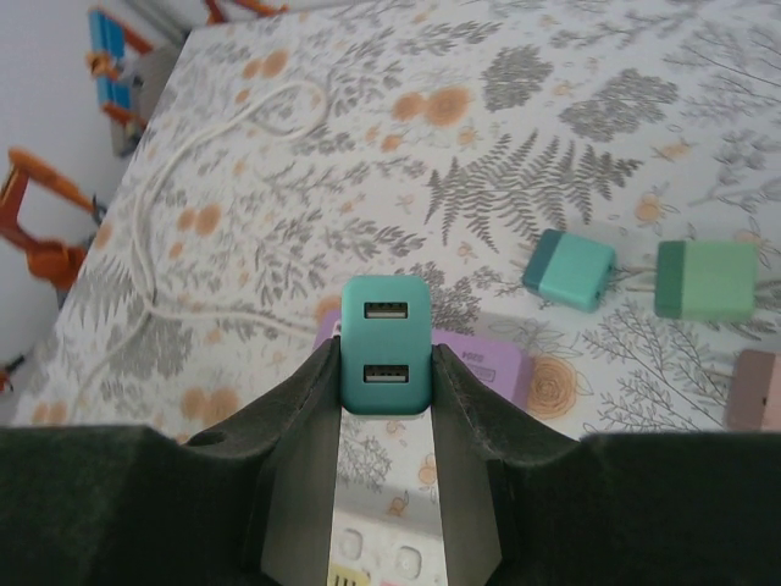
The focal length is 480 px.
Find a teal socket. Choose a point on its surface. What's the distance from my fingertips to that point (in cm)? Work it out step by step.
Where the fingertips would meet: pixel (387, 353), depth ≈ 14.9 cm
Teal socket: pixel (386, 310), depth ≈ 13.7 cm
Ahead = object depth − fingertip depth = 13.7 − 14.9 = -1.2 cm
Right of the fingertips ≈ 0.0 cm
Down from the fingertips ≈ -1.4 cm
Distance = √(ahead² + right² + down²) = √((-1.2)² + 0.0² + (-1.4)²) = 1.8 cm
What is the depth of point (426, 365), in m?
0.131
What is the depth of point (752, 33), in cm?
30.7
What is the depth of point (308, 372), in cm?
11.3
